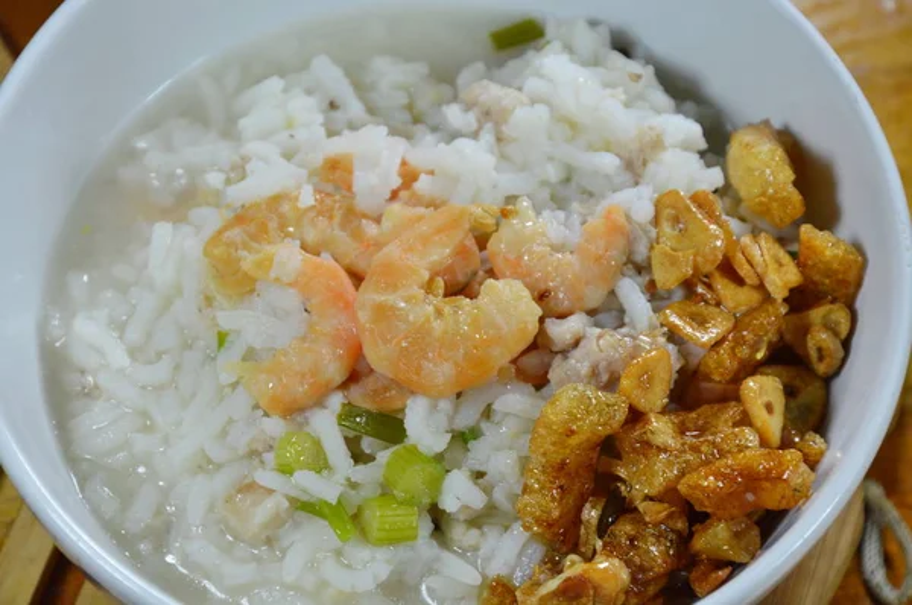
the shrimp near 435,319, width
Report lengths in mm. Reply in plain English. The span of the shrimp near 435,319 from edge to edge is 29 millimetres.
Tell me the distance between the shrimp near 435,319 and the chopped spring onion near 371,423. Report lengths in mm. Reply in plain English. Measured in 3D, the distance from the shrimp near 435,319 to the chopped spring onion near 371,423 is 20 millimetres.
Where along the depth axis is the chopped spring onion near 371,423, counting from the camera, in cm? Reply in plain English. The camera sees the chopped spring onion near 371,423 at a depth of 23.6 centimetres.
